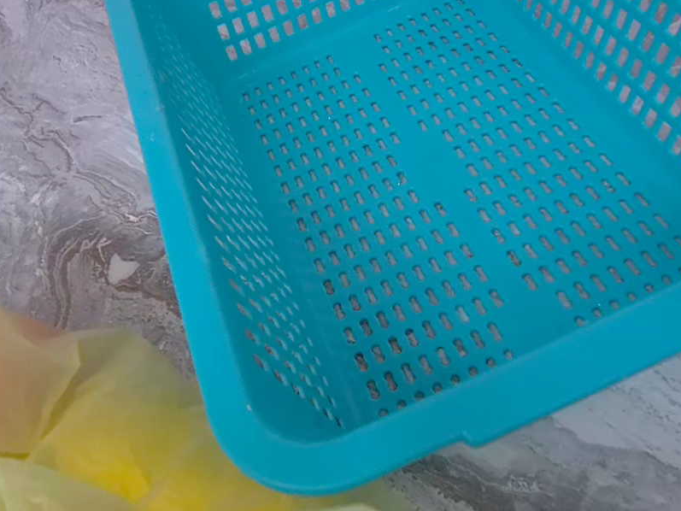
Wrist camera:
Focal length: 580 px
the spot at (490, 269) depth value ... 28.9 cm
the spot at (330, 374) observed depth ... 26.8 cm
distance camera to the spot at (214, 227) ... 21.8 cm
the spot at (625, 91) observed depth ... 31.7 cm
